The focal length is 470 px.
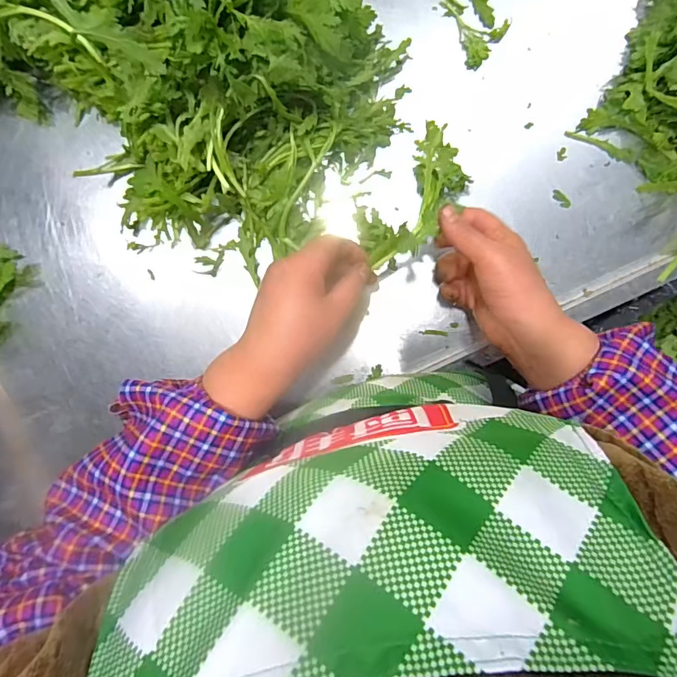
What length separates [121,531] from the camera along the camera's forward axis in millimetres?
316

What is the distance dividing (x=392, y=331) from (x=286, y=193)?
17.0 cm

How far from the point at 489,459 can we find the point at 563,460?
3.5 centimetres

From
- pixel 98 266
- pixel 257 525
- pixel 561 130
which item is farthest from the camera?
pixel 98 266

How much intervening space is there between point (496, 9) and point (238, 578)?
1.681 ft

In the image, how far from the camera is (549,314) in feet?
1.035

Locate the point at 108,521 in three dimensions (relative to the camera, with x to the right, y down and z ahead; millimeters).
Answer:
(-147, 116, 319)

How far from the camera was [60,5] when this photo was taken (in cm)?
37.1

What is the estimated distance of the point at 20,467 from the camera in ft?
1.701

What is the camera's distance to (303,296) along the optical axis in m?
0.334

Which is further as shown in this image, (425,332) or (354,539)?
(425,332)

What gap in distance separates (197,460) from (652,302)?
0.559 meters

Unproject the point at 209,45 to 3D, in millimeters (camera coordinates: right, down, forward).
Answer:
(-99, -228, 347)

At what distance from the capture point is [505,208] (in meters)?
0.441

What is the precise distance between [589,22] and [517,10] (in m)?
0.072

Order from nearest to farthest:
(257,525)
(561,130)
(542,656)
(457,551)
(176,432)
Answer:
(542,656) → (457,551) → (257,525) → (176,432) → (561,130)

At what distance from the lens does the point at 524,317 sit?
0.319 m

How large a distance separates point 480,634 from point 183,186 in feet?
1.296

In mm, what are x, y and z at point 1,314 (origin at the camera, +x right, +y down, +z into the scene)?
(-346, -28, 496)

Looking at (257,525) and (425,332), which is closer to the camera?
(257,525)

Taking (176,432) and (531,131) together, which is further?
(531,131)

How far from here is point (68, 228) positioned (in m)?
0.484

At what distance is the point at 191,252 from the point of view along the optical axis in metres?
0.477
